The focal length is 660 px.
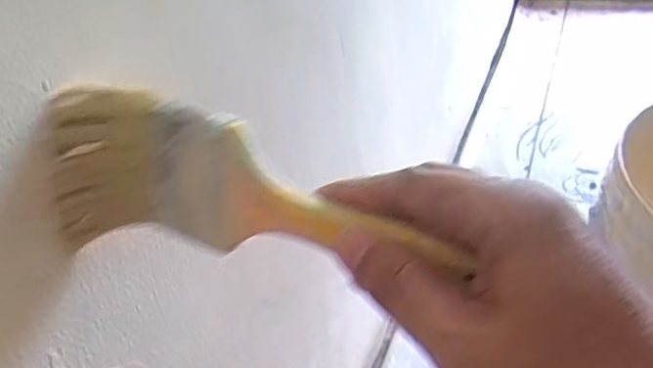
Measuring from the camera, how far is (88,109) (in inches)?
10.64

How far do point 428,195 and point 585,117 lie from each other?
115.9 cm

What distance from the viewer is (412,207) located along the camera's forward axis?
0.760 ft

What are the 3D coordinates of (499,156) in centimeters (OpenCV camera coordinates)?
(31.9, -5.2, 121.3)

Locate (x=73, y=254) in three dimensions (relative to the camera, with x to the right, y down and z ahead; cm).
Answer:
(-11.2, 3.1, 29.0)

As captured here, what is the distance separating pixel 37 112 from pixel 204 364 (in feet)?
0.702

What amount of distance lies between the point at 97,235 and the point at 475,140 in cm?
104.6

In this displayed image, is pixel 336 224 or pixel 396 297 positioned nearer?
pixel 396 297

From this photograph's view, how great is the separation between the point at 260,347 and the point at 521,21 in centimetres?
156.4

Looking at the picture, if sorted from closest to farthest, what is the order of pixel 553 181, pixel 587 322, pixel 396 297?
pixel 587 322 < pixel 396 297 < pixel 553 181

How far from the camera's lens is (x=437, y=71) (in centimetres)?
104.0

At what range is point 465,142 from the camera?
125.1cm

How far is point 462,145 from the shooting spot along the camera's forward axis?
1236mm

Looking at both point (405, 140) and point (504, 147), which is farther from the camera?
point (504, 147)

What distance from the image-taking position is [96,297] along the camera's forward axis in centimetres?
31.1

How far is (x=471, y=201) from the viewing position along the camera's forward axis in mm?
213

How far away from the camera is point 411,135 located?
0.835m

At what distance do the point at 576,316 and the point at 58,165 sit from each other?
209mm

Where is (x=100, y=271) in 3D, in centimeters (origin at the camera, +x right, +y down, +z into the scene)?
(-10.7, 4.1, 31.0)

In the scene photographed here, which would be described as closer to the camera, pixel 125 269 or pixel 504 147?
pixel 125 269

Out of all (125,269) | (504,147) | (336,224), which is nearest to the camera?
(336,224)

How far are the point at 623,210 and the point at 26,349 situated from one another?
37.5cm

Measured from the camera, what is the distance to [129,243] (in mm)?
328
